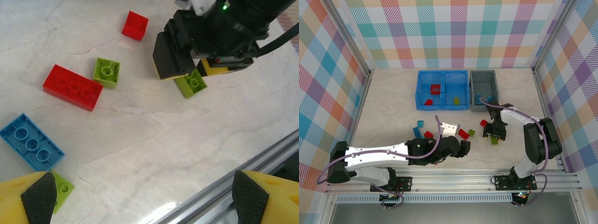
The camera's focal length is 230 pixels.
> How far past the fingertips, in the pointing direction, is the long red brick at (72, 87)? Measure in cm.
18.0
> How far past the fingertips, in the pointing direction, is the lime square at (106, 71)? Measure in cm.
21.5
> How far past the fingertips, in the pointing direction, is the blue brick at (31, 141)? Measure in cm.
12.3
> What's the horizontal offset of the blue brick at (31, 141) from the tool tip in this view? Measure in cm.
11.6 left
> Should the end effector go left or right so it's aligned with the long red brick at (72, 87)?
left
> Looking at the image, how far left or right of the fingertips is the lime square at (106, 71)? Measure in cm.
4.7 left
